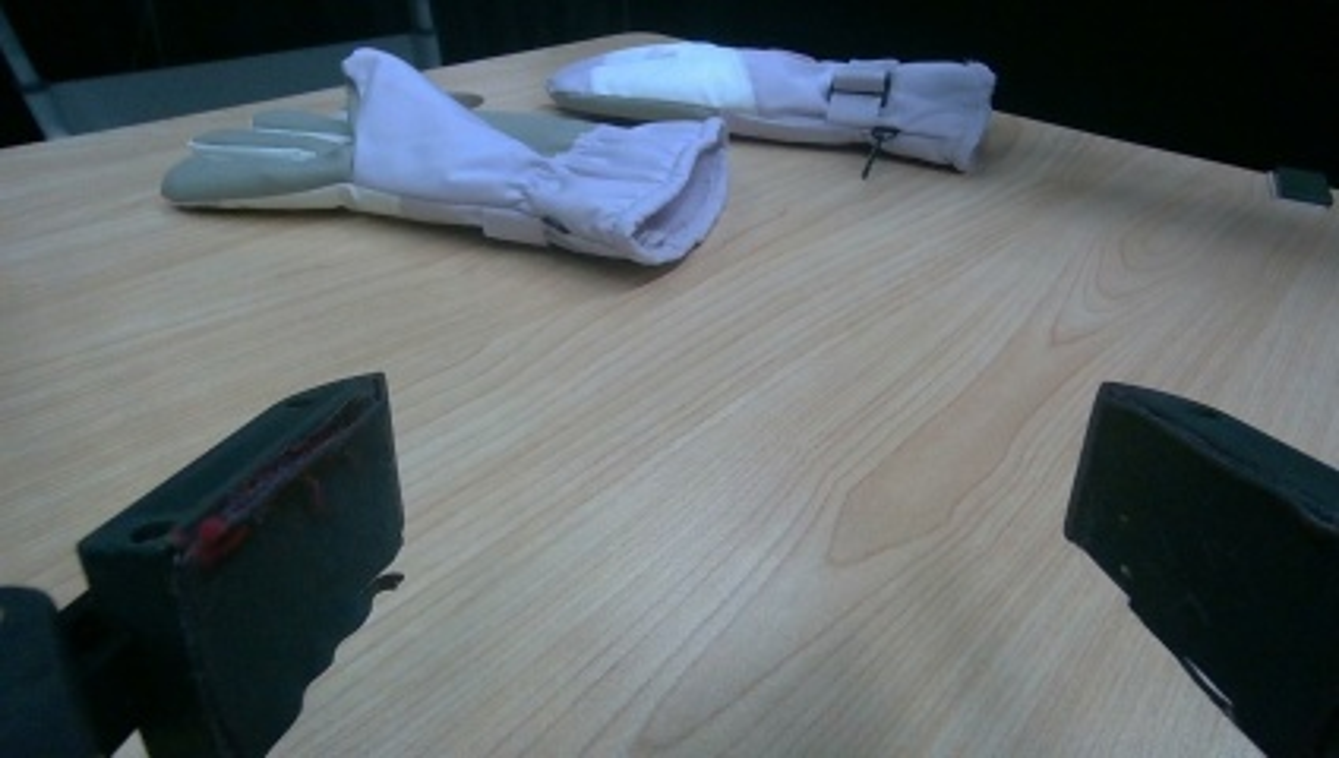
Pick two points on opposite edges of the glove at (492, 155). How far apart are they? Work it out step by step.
Physical size ≈ 22.4 cm
Opposite edges: (255, 126), (725, 184)
Apparent size = √((725 − 255)² + (184 − 126)²) = 474 px
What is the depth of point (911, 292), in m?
0.257
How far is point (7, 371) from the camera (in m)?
0.212
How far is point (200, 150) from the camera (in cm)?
31.3
